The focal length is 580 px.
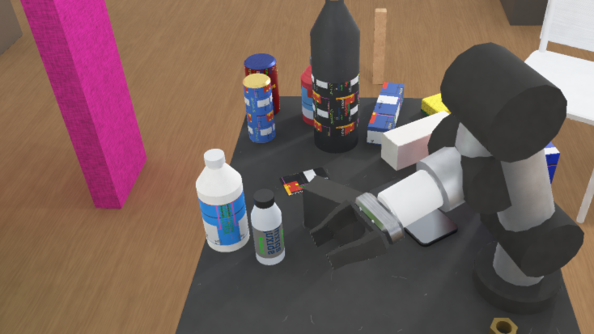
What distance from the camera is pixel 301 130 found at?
3.931 ft

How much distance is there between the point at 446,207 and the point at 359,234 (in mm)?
258

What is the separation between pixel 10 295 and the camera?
2.09 meters

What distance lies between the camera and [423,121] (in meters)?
1.10

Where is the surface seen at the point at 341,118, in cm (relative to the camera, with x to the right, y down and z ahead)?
(8.2, -9.0, 108.1)

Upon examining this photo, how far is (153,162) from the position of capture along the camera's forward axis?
2.67 metres

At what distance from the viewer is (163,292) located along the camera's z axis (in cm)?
206.1

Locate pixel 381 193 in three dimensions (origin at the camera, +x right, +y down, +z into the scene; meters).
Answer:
(0.101, 0.032, 0.690)

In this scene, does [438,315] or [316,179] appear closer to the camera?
[438,315]

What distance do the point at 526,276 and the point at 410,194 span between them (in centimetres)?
24.7

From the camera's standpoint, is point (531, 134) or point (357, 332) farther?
point (357, 332)

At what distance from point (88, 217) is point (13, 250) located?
0.30m

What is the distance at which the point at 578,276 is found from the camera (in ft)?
6.61

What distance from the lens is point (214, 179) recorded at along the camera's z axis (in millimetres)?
860

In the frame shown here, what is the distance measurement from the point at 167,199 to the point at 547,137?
2030 mm

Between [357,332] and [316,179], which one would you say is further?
[316,179]

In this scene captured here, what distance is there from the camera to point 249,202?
1.03 meters
